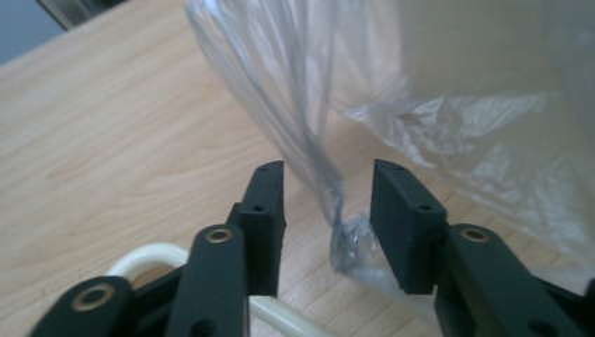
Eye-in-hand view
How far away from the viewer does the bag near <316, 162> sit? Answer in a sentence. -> The estimated depth of the bag near <316, 162> from the camera is 16.8 cm.
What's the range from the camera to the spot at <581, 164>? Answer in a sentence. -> Seen from the camera, the spot at <581, 164> lies at a depth of 13.4 cm.
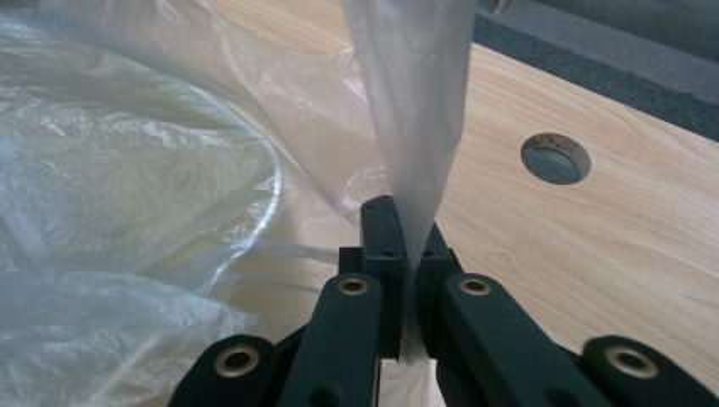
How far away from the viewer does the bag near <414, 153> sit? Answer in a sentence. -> The estimated depth of the bag near <414, 153> from the camera is 9.7 cm.
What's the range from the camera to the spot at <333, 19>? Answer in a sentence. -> Seen from the camera, the spot at <333, 19> lies at a depth of 38.8 cm.
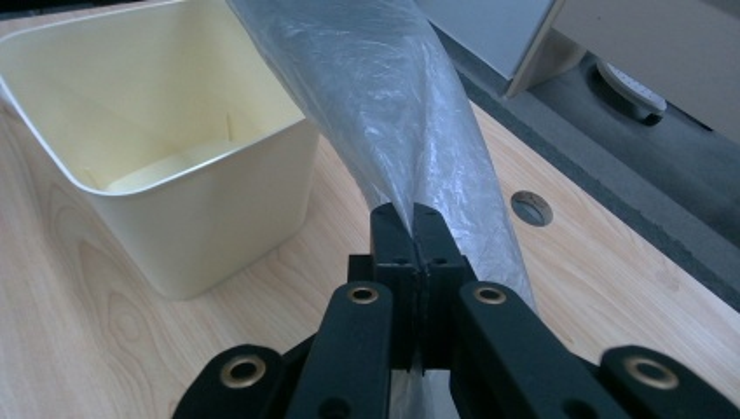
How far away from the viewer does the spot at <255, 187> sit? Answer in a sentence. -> The estimated depth of the spot at <255, 187> from the camera is 24.4 cm.
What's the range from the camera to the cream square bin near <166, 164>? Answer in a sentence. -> Seen from the camera, the cream square bin near <166, 164> lies at a depth of 36.8 cm.
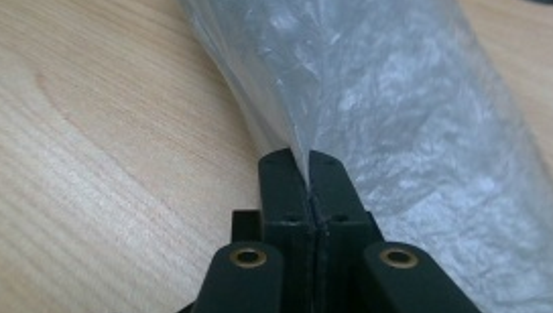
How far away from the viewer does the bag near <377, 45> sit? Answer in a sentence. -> The estimated depth of the bag near <377, 45> from the camera is 13.5 cm.
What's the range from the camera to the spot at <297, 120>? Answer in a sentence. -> Seen from the camera, the spot at <297, 120> lies at a depth of 10.4 cm.
